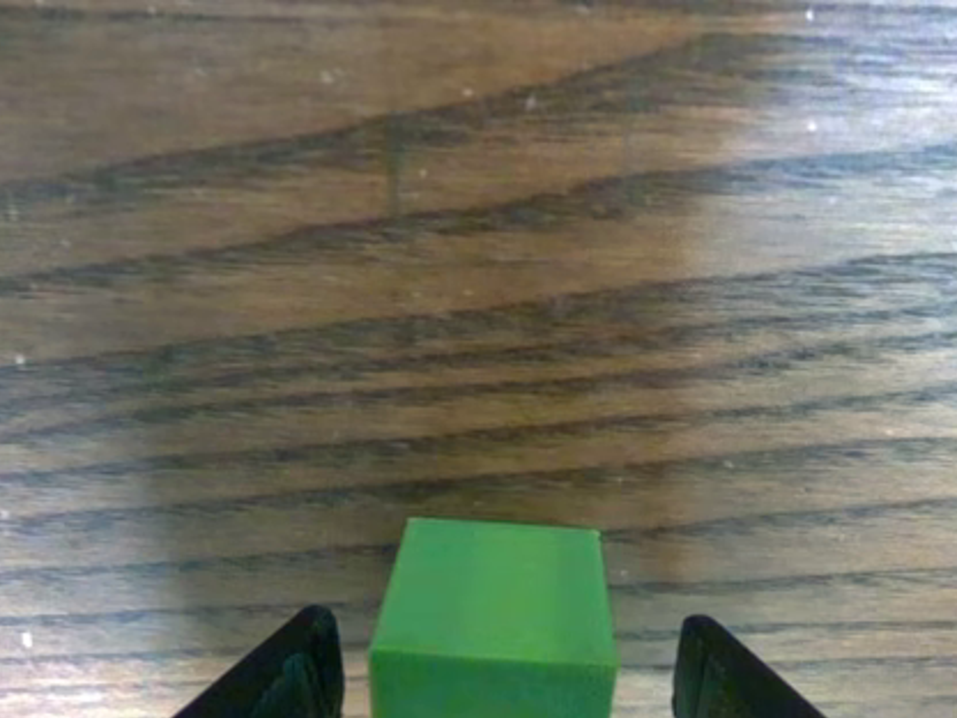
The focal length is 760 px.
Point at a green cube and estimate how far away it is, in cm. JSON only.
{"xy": [493, 657], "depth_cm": 7.7}
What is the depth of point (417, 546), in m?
0.09
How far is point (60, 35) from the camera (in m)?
0.08
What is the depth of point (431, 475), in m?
0.10
